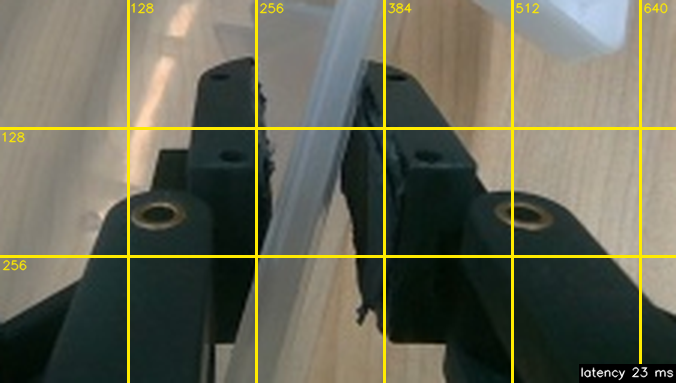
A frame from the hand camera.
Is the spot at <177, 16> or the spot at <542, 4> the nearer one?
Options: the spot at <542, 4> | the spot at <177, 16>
the spot at <542, 4>
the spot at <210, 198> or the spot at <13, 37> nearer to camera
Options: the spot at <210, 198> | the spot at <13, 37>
the spot at <210, 198>
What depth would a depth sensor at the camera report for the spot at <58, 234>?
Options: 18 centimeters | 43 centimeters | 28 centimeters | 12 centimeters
18 centimeters
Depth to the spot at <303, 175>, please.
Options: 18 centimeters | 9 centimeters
9 centimeters
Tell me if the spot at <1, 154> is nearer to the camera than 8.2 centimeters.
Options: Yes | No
No
